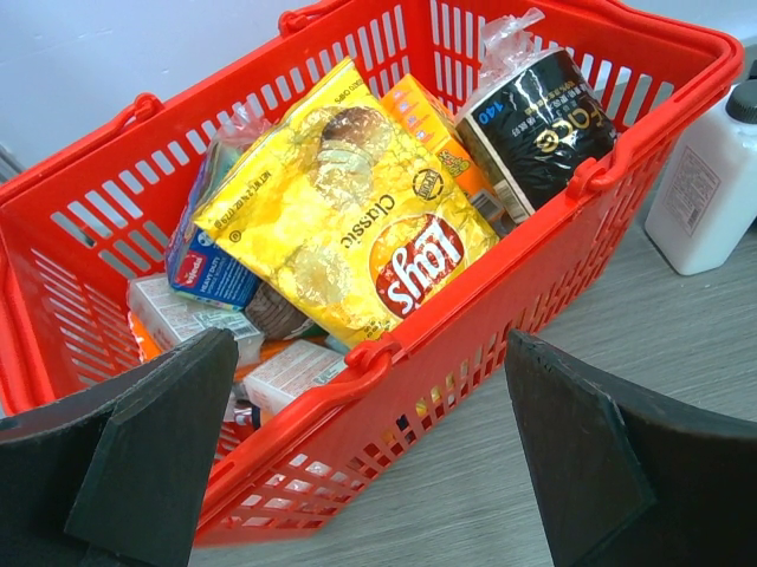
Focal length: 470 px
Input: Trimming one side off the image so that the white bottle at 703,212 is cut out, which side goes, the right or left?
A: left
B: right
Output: B
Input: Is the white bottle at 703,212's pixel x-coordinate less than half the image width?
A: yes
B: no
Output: B
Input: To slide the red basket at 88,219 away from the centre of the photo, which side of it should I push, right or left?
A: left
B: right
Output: B
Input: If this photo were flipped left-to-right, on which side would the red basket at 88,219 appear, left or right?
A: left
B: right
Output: B
